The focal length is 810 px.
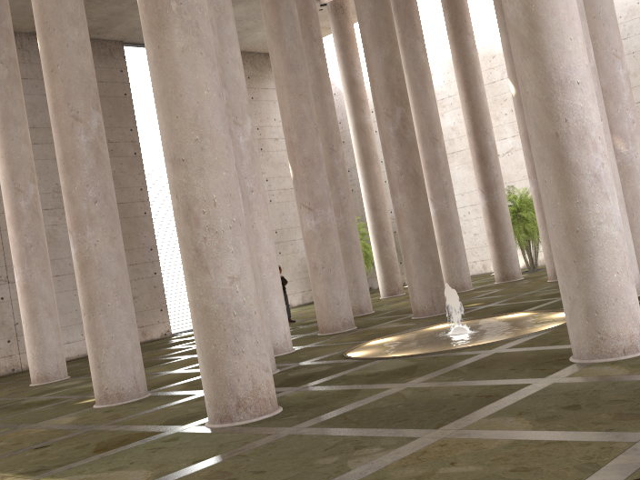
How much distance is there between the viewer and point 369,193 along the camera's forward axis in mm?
27058

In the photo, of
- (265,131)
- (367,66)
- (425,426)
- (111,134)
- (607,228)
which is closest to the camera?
(425,426)

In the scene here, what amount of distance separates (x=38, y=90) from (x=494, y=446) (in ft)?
76.5

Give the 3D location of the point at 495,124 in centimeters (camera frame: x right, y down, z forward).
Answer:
(640, -423, 2908)

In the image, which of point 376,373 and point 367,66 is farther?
point 367,66

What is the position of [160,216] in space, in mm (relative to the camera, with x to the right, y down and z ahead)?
(-5659, -836, 28860)

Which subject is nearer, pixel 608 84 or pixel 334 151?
pixel 608 84

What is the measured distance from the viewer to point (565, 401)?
701 cm

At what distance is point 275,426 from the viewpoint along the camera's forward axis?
27.5 feet

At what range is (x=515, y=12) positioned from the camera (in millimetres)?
8758

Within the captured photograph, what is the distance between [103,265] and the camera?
41.4 ft

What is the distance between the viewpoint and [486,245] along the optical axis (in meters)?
29.9

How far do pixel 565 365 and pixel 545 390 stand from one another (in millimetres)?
1169

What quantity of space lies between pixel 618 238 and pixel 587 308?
0.82 metres

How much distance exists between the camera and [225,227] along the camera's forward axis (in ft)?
29.6

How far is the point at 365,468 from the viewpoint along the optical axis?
610 centimetres

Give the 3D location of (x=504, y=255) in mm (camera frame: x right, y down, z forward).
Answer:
(5421, 466, 23600)

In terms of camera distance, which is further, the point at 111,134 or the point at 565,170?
the point at 111,134

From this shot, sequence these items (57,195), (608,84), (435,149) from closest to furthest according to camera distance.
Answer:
(608,84) → (435,149) → (57,195)

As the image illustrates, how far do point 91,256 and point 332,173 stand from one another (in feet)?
32.3

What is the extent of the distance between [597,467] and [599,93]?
33.8ft

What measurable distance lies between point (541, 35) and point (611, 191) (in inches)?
72.7

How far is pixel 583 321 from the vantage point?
8601 mm
